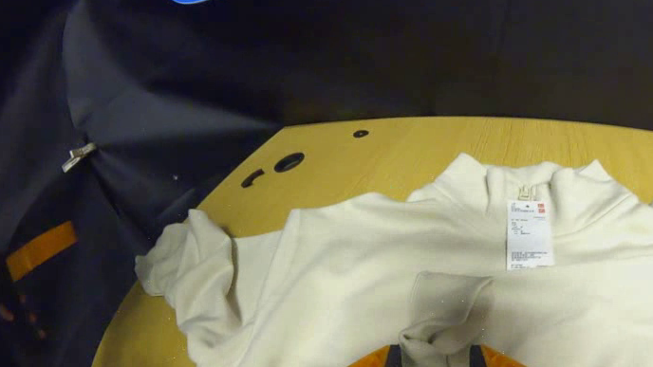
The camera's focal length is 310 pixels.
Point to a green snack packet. No green snack packet in this image.
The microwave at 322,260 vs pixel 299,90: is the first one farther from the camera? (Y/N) Microwave not visible.
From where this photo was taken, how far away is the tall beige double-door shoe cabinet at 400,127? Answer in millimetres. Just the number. No tall beige double-door shoe cabinet in this image.
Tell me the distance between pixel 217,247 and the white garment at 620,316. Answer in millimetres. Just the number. 395
